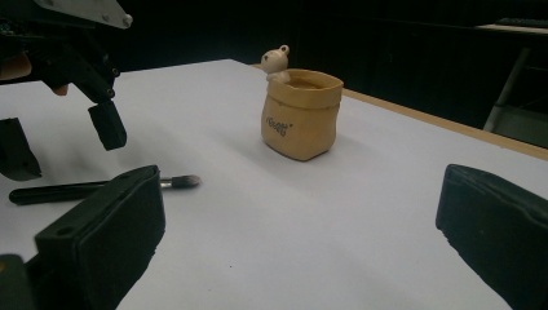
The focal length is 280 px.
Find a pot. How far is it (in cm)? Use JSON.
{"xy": [301, 116], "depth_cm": 27.3}
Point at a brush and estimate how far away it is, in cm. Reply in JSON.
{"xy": [60, 193], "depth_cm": 22.4}
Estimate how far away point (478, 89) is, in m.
1.47
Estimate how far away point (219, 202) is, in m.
0.24
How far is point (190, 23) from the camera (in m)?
0.96
